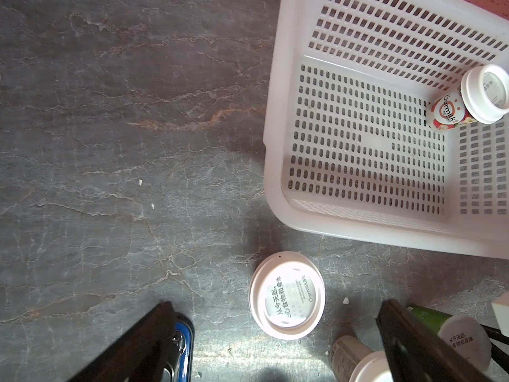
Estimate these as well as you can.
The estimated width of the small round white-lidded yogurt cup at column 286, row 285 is 7 cm.
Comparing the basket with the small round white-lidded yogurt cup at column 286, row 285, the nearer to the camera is the small round white-lidded yogurt cup.
